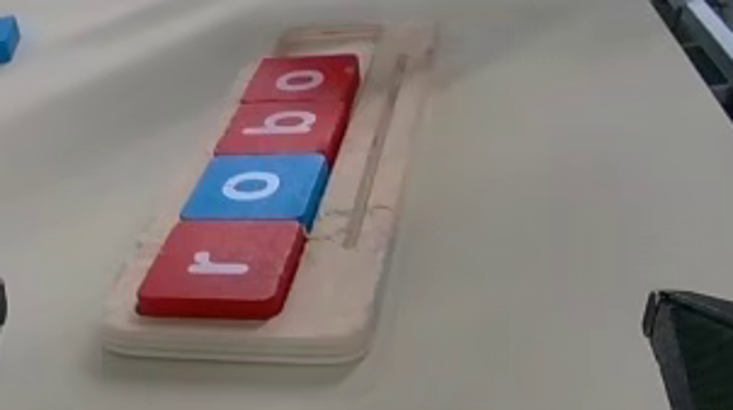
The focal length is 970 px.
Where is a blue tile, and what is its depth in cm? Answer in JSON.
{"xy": [243, 185], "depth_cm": 22.7}
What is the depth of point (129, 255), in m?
0.236
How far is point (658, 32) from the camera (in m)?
0.289
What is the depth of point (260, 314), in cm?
18.7
